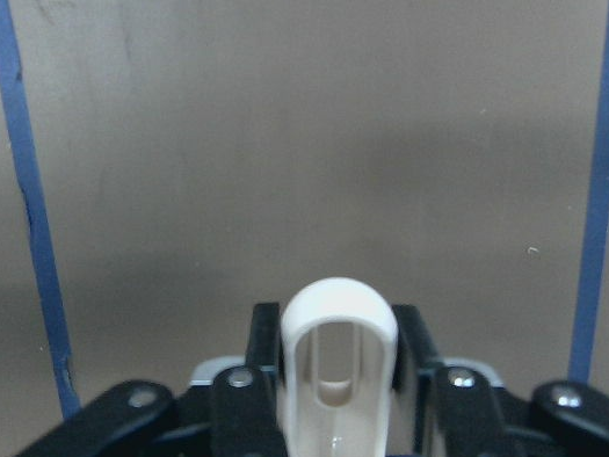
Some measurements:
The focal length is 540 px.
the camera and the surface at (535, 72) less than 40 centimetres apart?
yes
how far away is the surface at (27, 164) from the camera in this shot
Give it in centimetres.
roughly 21.7 centimetres
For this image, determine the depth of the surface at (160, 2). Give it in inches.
roughly 7.9 inches
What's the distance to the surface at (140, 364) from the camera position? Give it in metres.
roughly 0.247 metres
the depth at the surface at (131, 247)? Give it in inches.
roughly 9.0 inches
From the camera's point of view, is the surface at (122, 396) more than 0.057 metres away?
yes
